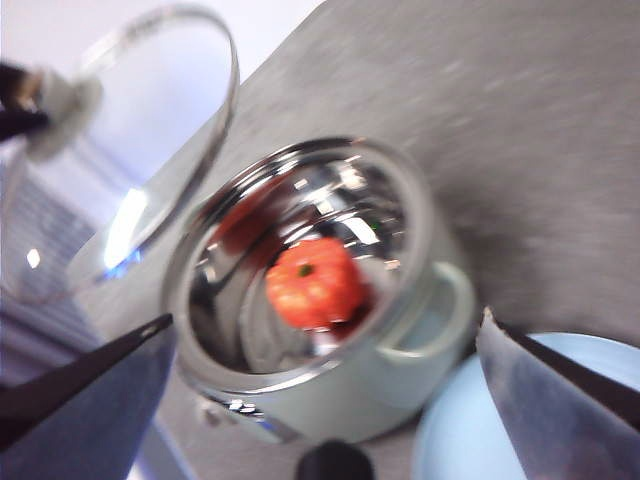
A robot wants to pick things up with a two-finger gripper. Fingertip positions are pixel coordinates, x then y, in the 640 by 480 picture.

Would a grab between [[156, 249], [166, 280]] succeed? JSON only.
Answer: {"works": false, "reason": "off_balance"}

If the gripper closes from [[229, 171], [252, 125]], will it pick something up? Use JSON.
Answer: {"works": false, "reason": "too_narrow"}

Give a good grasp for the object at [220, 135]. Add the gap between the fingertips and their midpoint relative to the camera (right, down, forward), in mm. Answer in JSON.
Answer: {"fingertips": [[208, 179], [244, 182]], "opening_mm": 45, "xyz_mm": [-83, -47, 365]}

